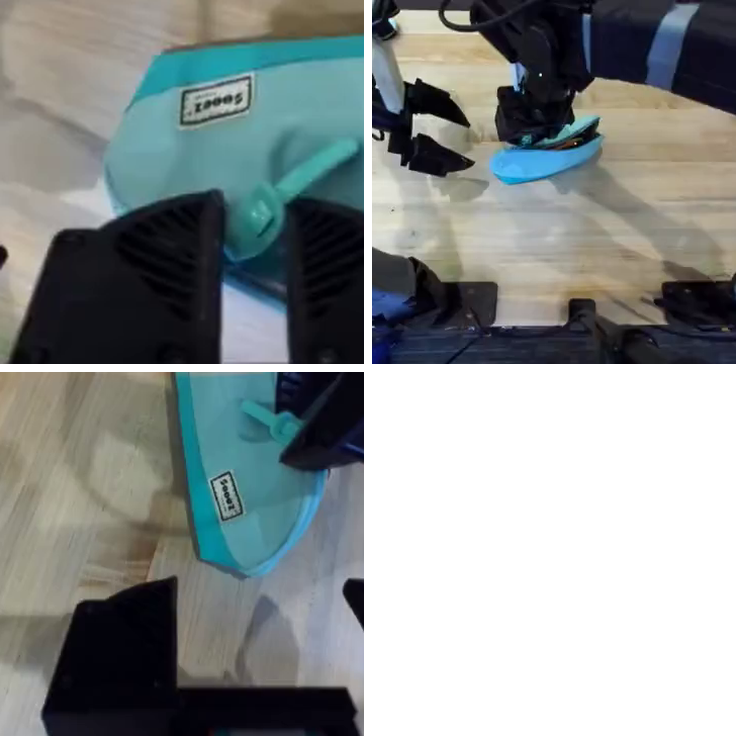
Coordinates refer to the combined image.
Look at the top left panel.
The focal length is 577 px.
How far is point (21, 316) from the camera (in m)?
0.372
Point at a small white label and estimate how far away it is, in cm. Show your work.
Pixel: (216, 103)
Endpoints: (179, 110), (253, 92)
Apparent size = √((253 − 179)² + (110 − 92)²) = 76 px
True size ≈ 3.2 cm
Distance from the camera = focal length × true size ÷ apparent size = 577 × 3.2 ÷ 76 = 24.3 cm
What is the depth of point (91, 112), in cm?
30.0
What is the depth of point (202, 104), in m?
0.237
